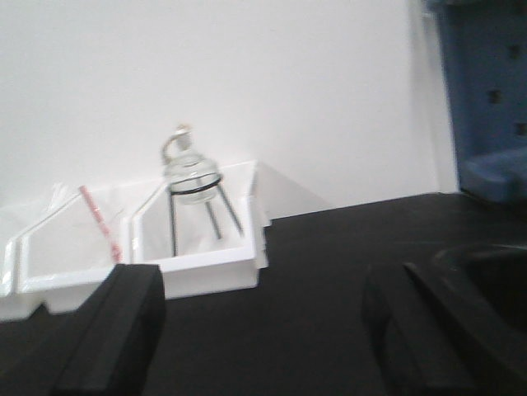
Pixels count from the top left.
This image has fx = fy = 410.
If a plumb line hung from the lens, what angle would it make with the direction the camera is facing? roughly 69°
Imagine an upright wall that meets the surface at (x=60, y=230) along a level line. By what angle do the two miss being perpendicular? roughly 77°
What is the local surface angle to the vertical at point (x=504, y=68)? roughly 2°
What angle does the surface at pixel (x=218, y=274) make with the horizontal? roughly 82°
